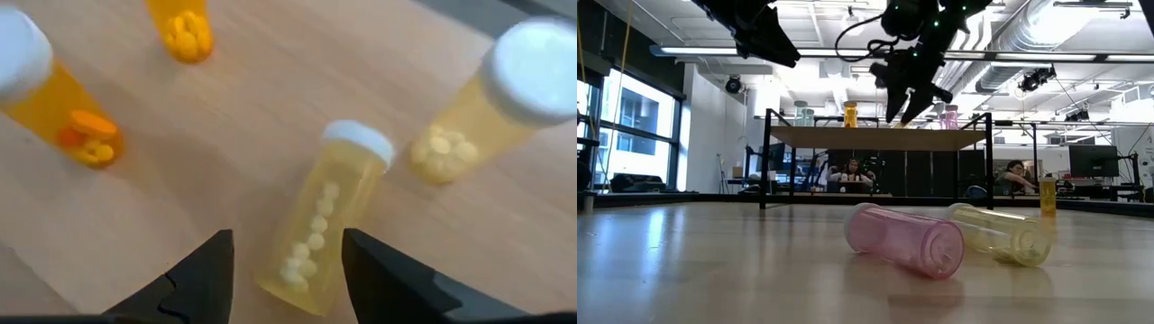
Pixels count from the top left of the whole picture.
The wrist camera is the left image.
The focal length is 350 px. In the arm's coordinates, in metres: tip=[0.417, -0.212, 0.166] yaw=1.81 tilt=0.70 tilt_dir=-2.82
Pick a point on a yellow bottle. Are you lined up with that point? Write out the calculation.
Yellow bottle: pixel (323, 221)
Spot straight below the gripper: (292, 249)
Error right in the picture ≈ 0.010 m
Error up in the picture ≈ 0.009 m
Picture right, in the arm's axes = (cos(yaw), sin(yaw)) = (cos(1.81), sin(1.81)) = (-0.237, 0.972)
Picture up, in the arm's axes = (-sin(yaw), cos(yaw)) = (-0.972, -0.237)
Move = error right * picture right + error up * picture up = 0.010 * (-0.237, 0.972) + 0.009 * (-0.972, -0.237) = (-0.011, 0.008) m
Target = tip + move = (0.417, -0.212) + (-0.011, 0.008) = (0.406, -0.204) m
Length of the move = sqrt((-0.011)^2 + 0.008^2) = 0.014 m
Lined up (within 0.02 m)? 0.014 < 0.02, so yes
